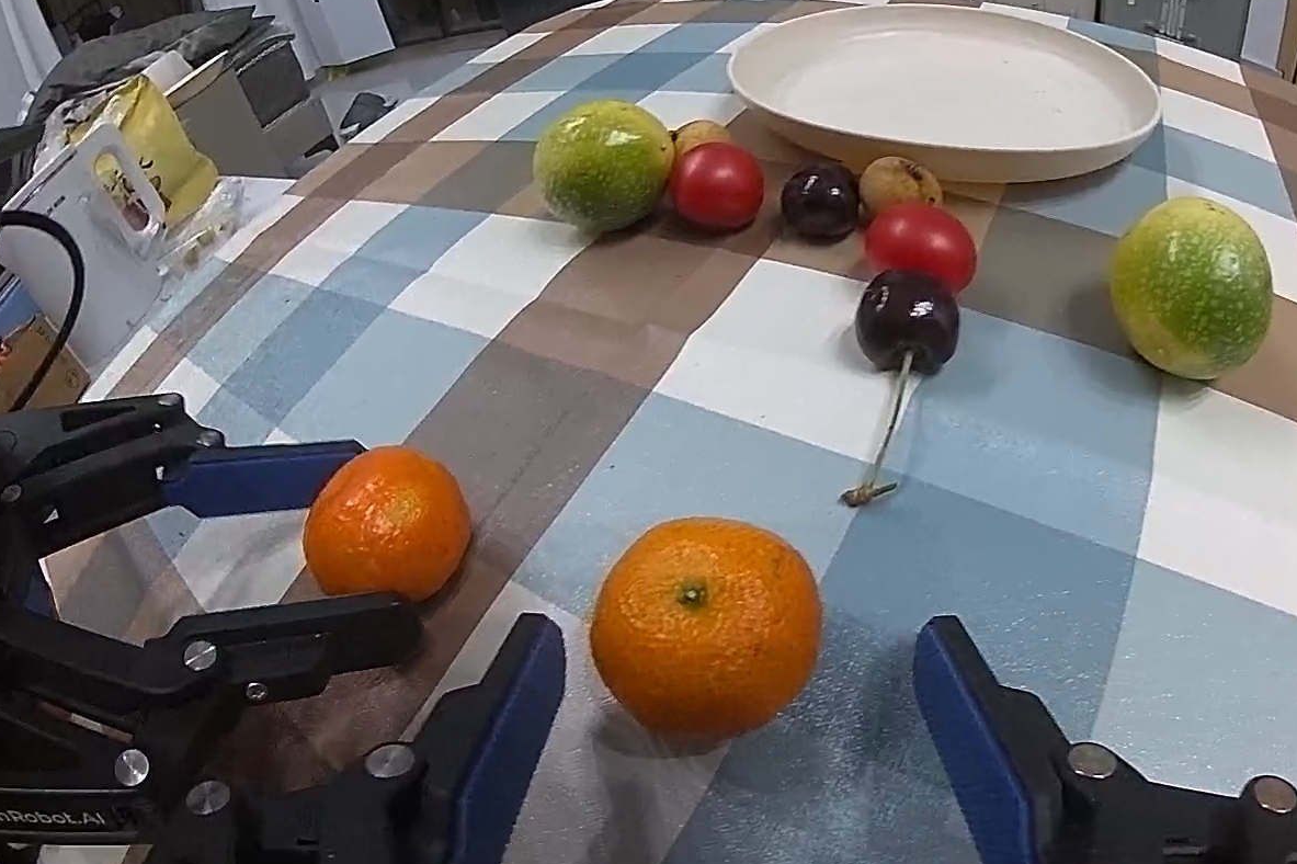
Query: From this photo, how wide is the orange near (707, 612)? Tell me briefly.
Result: About 38 millimeters.
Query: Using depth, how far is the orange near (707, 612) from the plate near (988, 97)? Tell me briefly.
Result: 285 millimeters or so.
